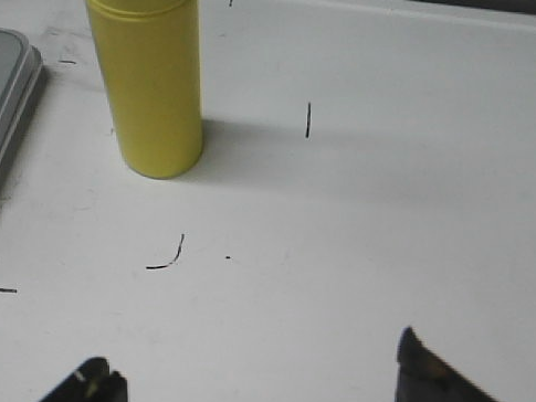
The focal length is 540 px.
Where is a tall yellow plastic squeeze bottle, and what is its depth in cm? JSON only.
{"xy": [146, 30], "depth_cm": 29.8}
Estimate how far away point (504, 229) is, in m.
0.409
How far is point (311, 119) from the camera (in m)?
0.453
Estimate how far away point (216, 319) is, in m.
0.361
